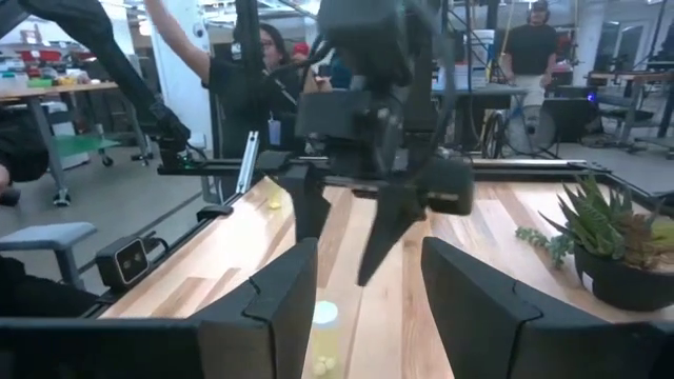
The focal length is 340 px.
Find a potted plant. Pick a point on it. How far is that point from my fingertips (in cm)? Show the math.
Where the fingertips would meet: at (371, 250), depth ≈ 10.9 cm
Potted plant: at (618, 241), depth ≈ 32.1 cm
Ahead = object depth - fingertip depth = 32.1 - 10.9 = 21.2 cm
Right of the fingertips ≈ 25.5 cm
Down from the fingertips ≈ 2.8 cm
Total distance = sqrt(ahead^2 + right^2 + down^2) = sqrt(21.2^2 + 25.5^2 + 2.8^2) = 33.3 cm
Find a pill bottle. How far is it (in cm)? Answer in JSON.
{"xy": [326, 312], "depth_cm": 28.5}
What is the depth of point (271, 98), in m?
0.766
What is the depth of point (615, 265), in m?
0.333
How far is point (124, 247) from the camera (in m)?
0.404
